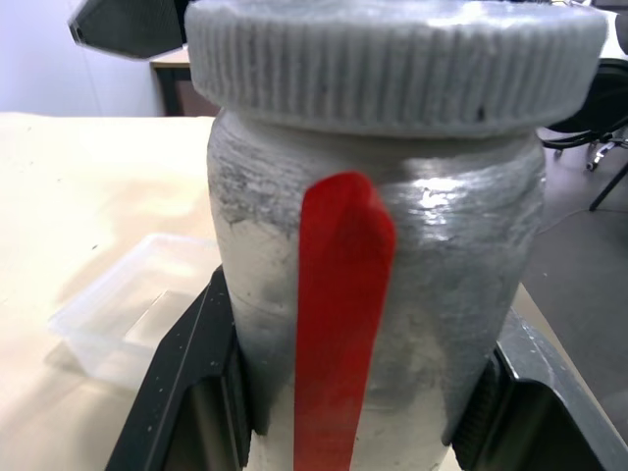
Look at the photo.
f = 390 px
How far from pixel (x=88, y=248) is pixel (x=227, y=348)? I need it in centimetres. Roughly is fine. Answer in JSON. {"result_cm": 34}
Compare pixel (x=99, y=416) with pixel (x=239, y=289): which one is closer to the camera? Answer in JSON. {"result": "pixel (x=239, y=289)"}
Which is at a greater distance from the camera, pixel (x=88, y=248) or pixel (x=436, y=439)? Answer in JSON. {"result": "pixel (x=88, y=248)"}
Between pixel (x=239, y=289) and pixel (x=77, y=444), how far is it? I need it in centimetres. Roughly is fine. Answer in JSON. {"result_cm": 20}
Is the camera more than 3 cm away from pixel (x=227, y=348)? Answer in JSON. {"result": true}
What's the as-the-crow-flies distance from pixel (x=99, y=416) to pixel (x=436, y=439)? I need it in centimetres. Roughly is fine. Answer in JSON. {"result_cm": 21}
